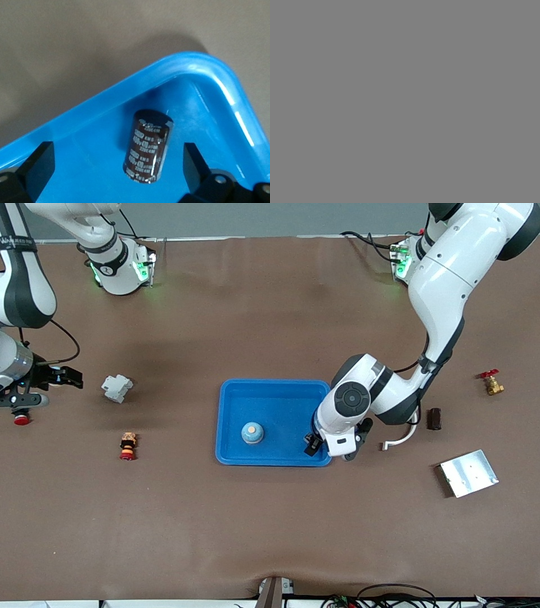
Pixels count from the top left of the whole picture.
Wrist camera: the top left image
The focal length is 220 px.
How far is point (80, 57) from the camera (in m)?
0.17
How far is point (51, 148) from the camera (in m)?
0.15
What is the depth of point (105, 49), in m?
0.17
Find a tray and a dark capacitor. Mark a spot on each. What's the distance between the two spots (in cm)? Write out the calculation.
Tray: at (216, 75), depth: about 13.8 cm
Dark capacitor: at (148, 145), depth: about 15.3 cm
Offset across the image: about 6.5 cm
Depth offset = 15.3 - 13.8 = 1.5 cm
Total distance = sqrt(offset across the image^2 + depth offset^2) = sqrt(6.5^2 + 1.5^2) = 6.7 cm
